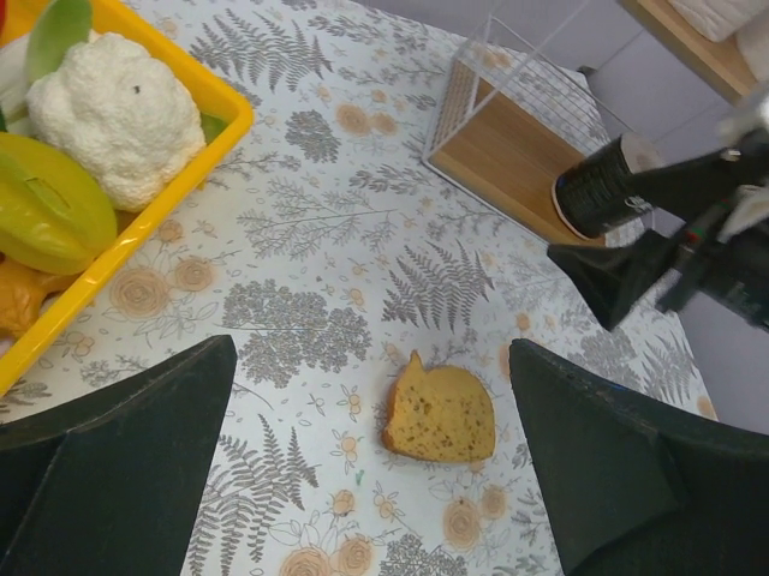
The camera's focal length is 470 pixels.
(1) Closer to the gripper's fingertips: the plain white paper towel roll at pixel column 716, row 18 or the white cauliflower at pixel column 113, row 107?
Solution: white cauliflower
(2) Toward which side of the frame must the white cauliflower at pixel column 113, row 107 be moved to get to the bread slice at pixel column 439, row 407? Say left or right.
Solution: right
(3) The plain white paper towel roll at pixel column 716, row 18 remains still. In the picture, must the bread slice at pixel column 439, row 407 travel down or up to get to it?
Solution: up
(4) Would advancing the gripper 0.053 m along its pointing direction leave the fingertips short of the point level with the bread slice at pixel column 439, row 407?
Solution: yes
